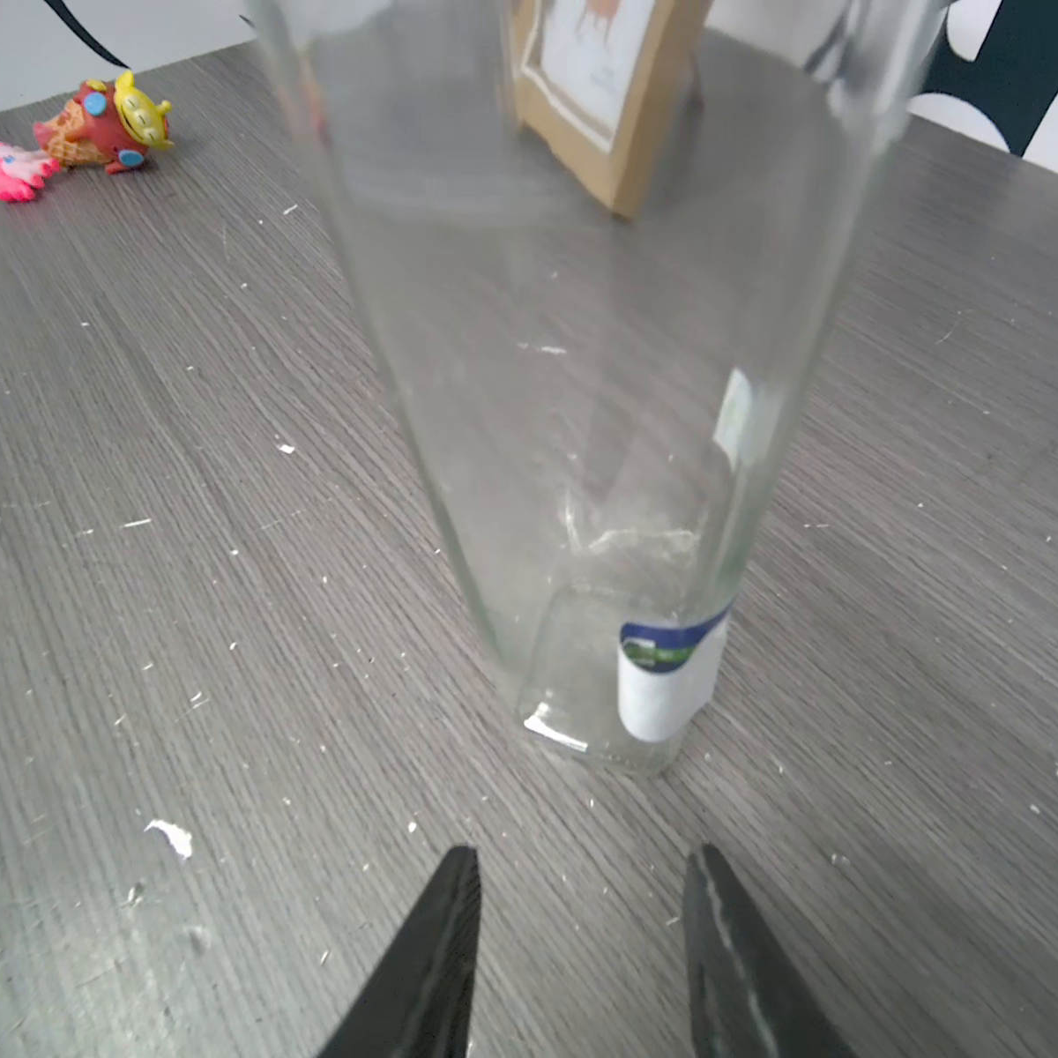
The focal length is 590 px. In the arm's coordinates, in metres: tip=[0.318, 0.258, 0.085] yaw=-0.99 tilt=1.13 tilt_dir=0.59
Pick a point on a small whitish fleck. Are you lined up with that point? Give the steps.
Small whitish fleck: pixel (174, 831)
Going straight down, the gripper lands at: (603, 927)
Error right in the image: about -0.118 m
Error up in the image: about 0.020 m
Image right, in the arm's axes = (cos(yaw), sin(yaw)) = (cos(-0.99), sin(-0.99)) = (0.549, -0.836)
Image up, in the arm's axes = (-sin(yaw), cos(yaw)) = (0.836, 0.549)
Move = error right * image right + error up * image up = -0.118 * (0.549, -0.836) + 0.020 * (0.836, 0.549) = (-0.048, 0.110) m
Goal = tip + move = (0.318, 0.258) + (-0.048, 0.110) = (0.270, 0.368) m
Length of the move = sqrt((-0.048)^2 + 0.110^2) = 0.120 m
Lined up (within 0.02 m)? 0.120 >= 0.02, so no
